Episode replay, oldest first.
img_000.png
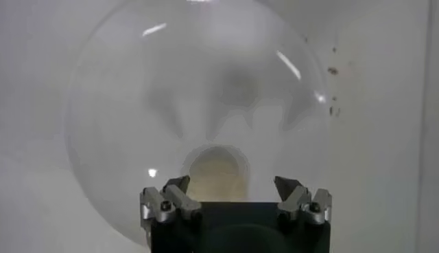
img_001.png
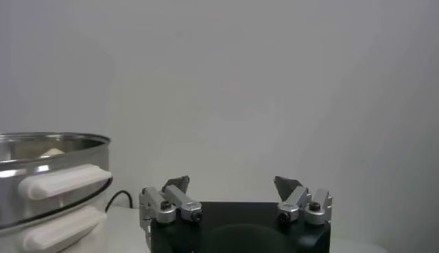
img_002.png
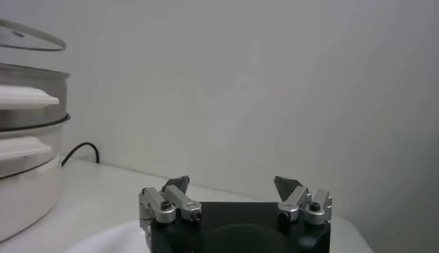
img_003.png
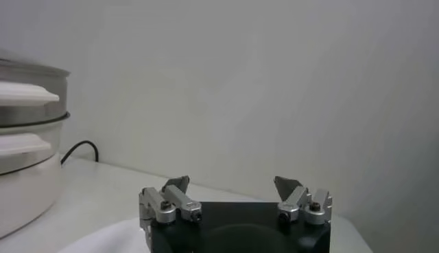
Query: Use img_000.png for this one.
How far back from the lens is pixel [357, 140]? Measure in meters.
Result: ~0.321 metres.
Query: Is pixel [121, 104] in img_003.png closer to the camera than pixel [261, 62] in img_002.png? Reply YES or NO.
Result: NO.
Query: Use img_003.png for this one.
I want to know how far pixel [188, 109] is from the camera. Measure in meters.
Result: ~0.523 metres.
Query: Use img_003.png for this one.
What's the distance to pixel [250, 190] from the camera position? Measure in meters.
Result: ~0.519 metres.
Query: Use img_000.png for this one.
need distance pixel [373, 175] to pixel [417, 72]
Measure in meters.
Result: ~0.167 metres.
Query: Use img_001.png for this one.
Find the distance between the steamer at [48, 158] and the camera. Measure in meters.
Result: ~0.264 metres.
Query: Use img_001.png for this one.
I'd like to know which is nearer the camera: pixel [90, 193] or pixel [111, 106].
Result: Pixel [90, 193].
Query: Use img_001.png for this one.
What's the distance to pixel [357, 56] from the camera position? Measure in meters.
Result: ~0.467 metres.
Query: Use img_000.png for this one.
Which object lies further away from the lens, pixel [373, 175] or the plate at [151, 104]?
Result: Pixel [373, 175].
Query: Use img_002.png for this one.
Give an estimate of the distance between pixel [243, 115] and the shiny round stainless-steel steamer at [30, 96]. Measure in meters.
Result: ~0.361 metres.
